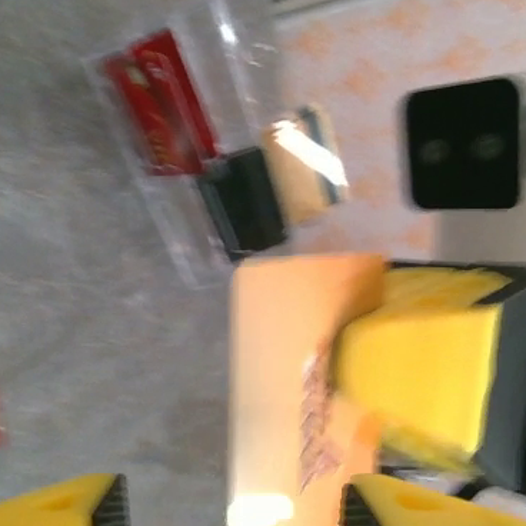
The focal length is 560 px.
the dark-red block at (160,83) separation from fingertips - 32.2 cm
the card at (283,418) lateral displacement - 1.0 cm right
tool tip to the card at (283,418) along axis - 2.4 cm
